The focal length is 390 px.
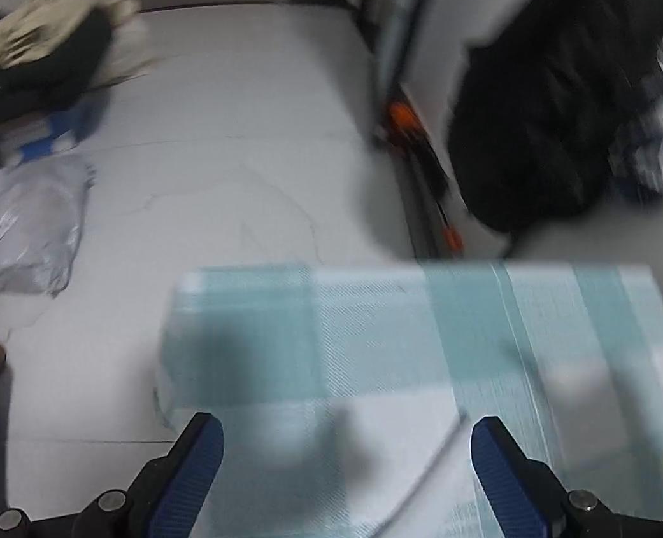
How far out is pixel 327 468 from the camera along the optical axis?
17.6 centimetres

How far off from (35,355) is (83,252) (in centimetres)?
23.9

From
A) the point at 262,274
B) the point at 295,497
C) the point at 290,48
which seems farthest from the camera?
the point at 290,48

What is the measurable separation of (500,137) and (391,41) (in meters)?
0.82

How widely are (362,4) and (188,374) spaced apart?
203.8 centimetres

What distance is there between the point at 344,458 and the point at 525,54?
1.466 ft

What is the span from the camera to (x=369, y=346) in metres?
0.22

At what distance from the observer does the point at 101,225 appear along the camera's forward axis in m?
0.75

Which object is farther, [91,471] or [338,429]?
[91,471]

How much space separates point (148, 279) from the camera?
0.69 meters

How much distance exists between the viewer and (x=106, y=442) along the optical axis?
0.51 m

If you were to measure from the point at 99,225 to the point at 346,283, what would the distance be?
0.74 meters

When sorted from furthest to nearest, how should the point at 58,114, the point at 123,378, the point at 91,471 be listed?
the point at 58,114
the point at 123,378
the point at 91,471

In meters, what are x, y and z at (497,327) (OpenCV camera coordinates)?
(0.109, 0.037, 0.240)

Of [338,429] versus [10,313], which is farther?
[10,313]

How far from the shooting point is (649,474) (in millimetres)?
189

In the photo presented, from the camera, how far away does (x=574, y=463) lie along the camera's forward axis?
192 mm

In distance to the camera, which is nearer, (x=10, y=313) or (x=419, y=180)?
(x=10, y=313)

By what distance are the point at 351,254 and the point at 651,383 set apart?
615mm

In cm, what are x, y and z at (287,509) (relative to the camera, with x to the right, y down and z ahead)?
(-2.2, 11.4, 16.2)

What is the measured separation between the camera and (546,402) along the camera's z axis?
0.21 meters

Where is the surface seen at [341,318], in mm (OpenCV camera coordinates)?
(6, 29, 226)

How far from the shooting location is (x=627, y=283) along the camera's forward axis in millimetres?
291
